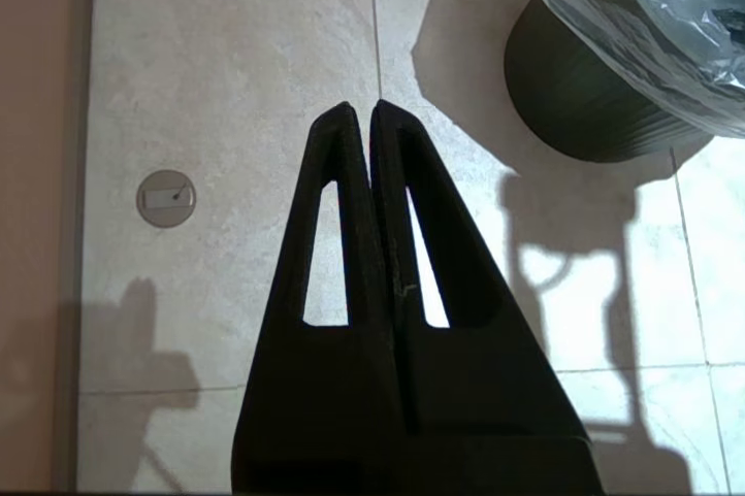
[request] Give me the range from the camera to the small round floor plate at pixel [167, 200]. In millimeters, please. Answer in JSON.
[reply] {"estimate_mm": 662}
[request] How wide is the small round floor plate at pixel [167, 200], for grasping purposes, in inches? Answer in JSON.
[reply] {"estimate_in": 2.3}
